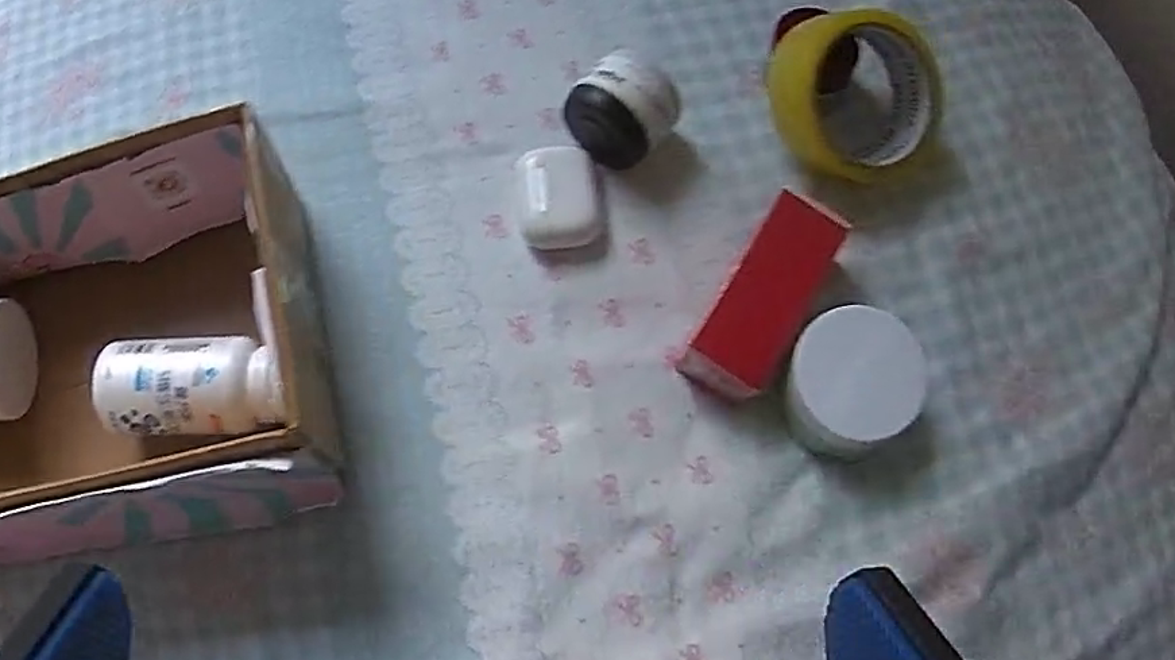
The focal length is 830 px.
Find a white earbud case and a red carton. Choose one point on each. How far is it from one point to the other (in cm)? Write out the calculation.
White earbud case: pixel (556, 200), depth ≈ 43.2 cm
Red carton: pixel (765, 296), depth ≈ 38.5 cm
Gap across the image ≈ 11.1 cm
Depth gap = 43.2 − 38.5 = 4.7 cm
Total distance = √(gap across the image² + depth gap²) = √(11.1² + 4.7²) = 12.1 cm
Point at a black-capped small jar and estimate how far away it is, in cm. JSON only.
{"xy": [618, 110], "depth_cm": 41.1}
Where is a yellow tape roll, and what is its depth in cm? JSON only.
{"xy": [860, 95], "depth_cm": 44.6}
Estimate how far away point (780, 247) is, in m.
0.390
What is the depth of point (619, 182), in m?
0.449
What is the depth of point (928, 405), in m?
0.385
